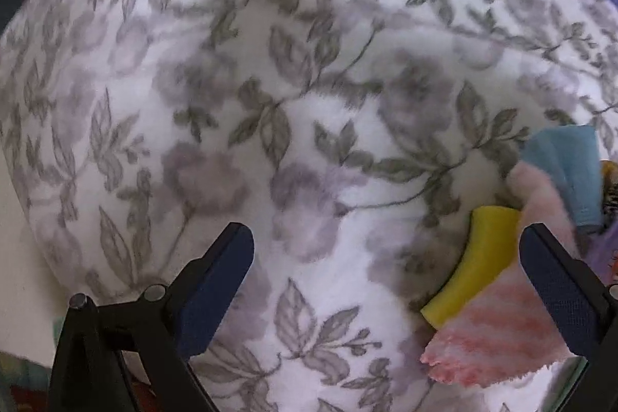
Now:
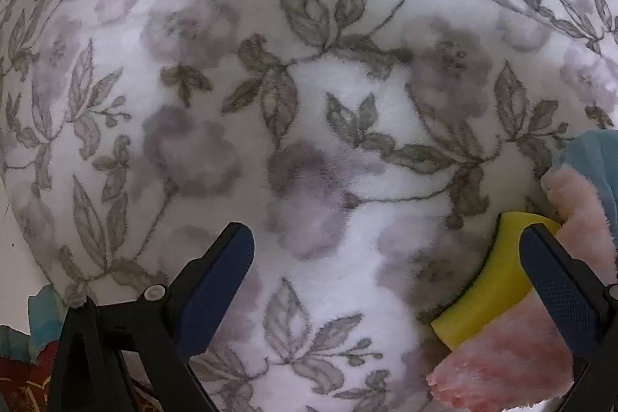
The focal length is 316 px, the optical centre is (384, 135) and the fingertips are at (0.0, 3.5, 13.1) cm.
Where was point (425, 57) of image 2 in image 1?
[393, 85]
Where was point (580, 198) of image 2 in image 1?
[534, 186]
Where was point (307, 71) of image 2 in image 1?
[296, 105]
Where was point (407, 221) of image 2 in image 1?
[389, 223]
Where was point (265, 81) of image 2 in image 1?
[262, 117]
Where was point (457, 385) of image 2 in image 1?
[445, 358]
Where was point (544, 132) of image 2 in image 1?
[506, 136]
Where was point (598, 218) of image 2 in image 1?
[555, 202]
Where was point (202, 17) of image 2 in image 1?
[205, 66]
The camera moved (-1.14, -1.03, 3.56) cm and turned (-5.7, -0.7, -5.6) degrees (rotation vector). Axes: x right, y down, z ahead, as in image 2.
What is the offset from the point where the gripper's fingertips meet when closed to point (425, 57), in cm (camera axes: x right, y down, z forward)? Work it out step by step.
In image 1: (393, 85)
Lens distortion: too large to triangulate
Depth by eye ≈ 18.8 cm
Right of the camera ≈ 2.5 cm
Down from the camera ≈ -4.8 cm
Offset = (right, down, depth) − fingertips = (2.5, -4.8, 18.8) − (0.0, 3.5, 13.1) = (2.5, -8.3, 5.7) cm
Would closing now pinch that exact spot? no
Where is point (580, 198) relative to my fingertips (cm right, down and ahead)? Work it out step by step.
In image 1: (534, 186)
Lens distortion: too large to triangulate
Depth by eye ≈ 13.2 cm
Right of the camera ≈ 9.7 cm
Down from the camera ≈ 3.1 cm
Offset = (right, down, depth) − fingertips = (9.7, 3.1, 13.2) − (0.0, 3.5, 13.1) = (9.7, -0.4, 0.1) cm
Would closing now pinch that exact spot? no
